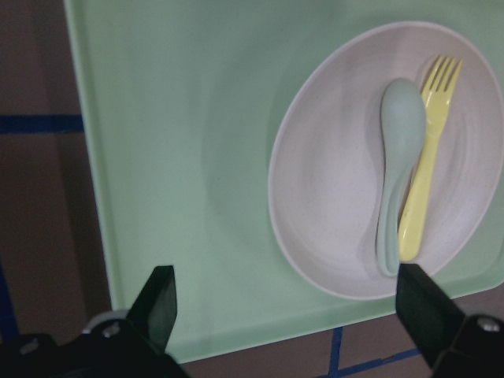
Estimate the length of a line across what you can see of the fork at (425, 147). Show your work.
Physical size ~ 16.1 cm
Edges: (400, 260), (446, 56)
Apparent size = sqrt((446 - 400)**2 + (260 - 56)**2) = 209 px
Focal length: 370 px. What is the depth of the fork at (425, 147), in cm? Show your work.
Distance = focal length * physical size / apparent size = 370 * 16.1 / 209 = 28.5 cm
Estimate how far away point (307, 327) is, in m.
0.304
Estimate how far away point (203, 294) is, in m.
0.271
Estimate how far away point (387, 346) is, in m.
0.360
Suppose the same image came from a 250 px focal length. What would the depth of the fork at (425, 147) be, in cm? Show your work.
Distance = focal length * physical size / apparent size = 250 * 16.1 / 209 = 19.3 cm
